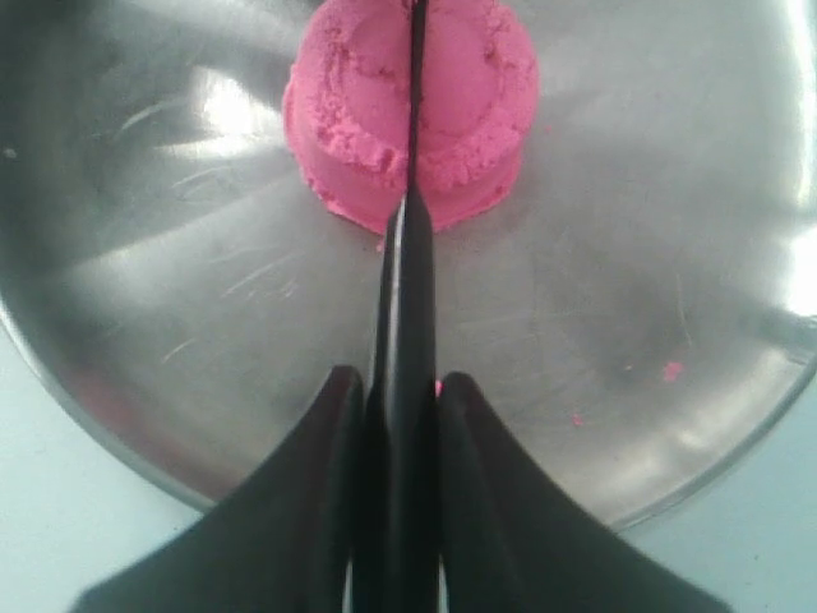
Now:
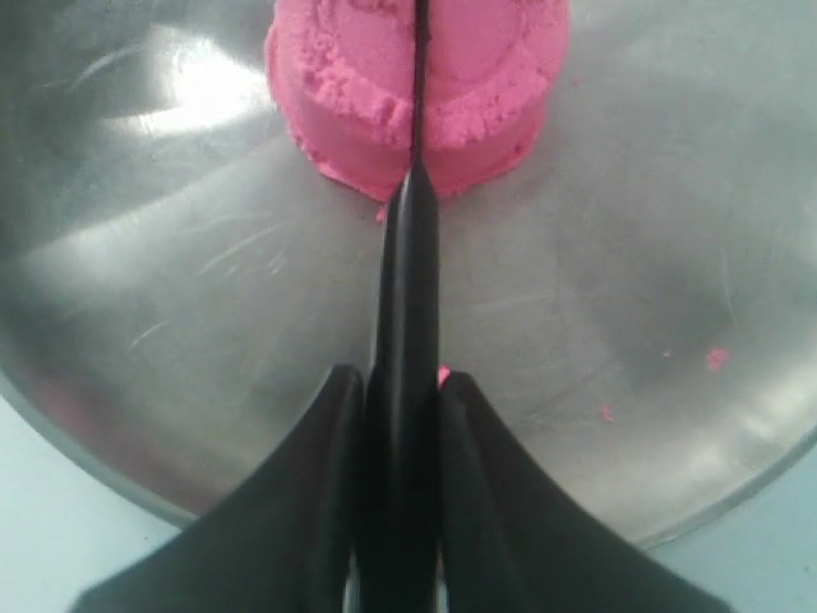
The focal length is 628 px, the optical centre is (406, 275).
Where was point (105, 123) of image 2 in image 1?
[141, 168]
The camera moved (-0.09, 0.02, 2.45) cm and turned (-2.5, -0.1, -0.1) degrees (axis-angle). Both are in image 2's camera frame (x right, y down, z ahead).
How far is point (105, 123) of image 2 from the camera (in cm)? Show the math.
Same point in image 1: (141, 168)
Lens distortion: small
Without the rotation = (141, 168) rotated by (2.5, 0.1, 0.1) degrees = (140, 139)
Shift in x = 140 - 105 = 35 px
Pixels from centre = 140 - 406 = -266 px
Depth = (focal length · move right - pixels from centre · move ahead) / shift = (628 · (-0.09) - (-266) · 2.45) / 35 = (-56.52 - (-651.7)) / 35 = 595.18 / 35 = 17.0 cm
